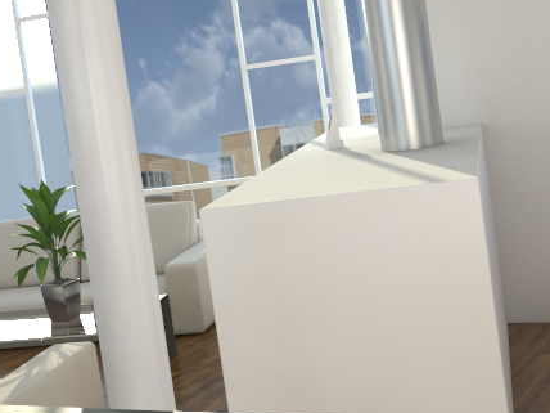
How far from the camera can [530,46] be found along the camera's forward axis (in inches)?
183

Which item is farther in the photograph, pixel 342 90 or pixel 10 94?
pixel 10 94

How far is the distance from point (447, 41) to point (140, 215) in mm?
2623

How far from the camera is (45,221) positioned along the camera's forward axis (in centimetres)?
464

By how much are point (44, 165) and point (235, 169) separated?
1384 millimetres

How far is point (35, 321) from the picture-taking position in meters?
4.78

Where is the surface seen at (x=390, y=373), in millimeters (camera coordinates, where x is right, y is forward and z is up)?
(304, 3108, -445)

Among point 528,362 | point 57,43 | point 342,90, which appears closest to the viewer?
point 57,43

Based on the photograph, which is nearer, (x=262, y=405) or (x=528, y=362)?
(x=262, y=405)

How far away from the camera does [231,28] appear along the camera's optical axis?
24.8 ft

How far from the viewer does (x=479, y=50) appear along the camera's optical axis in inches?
187

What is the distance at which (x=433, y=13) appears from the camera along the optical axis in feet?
15.7

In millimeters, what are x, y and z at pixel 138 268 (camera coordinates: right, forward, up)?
(-298, 2468, -134)

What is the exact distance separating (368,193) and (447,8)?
6.40 ft

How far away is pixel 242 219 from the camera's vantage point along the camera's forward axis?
10.2ft

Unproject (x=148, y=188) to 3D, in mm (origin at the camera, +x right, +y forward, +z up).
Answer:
(-874, 7817, 124)

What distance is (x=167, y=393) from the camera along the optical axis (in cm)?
253

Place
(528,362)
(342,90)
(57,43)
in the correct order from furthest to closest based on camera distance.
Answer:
(342,90), (528,362), (57,43)

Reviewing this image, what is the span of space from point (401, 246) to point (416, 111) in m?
1.07

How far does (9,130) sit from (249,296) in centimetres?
518

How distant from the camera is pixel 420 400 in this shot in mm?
3104

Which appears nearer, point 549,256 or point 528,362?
point 528,362

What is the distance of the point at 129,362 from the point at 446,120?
2687 millimetres
